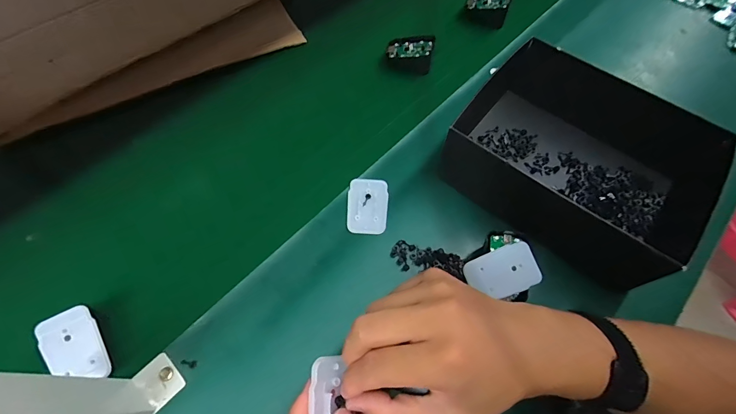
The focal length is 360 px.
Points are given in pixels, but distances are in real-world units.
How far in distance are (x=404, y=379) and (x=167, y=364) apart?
0.248m

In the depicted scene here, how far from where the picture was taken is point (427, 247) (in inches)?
15.15

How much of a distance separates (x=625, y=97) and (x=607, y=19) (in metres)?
0.339

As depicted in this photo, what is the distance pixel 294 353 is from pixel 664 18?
794mm

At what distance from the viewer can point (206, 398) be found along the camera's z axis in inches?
12.56

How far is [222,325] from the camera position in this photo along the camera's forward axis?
13.69 inches

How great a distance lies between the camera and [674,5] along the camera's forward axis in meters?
0.630

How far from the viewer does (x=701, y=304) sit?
1.170 m

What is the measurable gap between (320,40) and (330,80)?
0.249ft

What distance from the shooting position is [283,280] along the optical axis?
1.197ft

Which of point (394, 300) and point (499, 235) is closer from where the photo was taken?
point (394, 300)

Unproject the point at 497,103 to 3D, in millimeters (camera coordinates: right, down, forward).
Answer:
(172, -138, 475)

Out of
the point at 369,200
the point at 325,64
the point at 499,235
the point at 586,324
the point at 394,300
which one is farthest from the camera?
the point at 325,64

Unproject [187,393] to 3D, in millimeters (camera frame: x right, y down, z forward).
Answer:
(-163, 167, 321)

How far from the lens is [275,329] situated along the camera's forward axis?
34.5 centimetres

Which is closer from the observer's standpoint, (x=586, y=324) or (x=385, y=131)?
(x=586, y=324)

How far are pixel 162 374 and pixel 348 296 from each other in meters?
0.181

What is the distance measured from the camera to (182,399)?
318 millimetres

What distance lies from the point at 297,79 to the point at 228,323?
0.357 meters

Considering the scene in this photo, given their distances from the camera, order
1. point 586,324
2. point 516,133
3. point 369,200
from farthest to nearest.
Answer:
point 516,133 > point 369,200 > point 586,324

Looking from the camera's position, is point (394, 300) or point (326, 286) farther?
point (326, 286)

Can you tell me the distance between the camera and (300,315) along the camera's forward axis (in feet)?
1.153

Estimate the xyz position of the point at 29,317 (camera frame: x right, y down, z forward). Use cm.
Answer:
(-39.3, 12.8, 41.4)
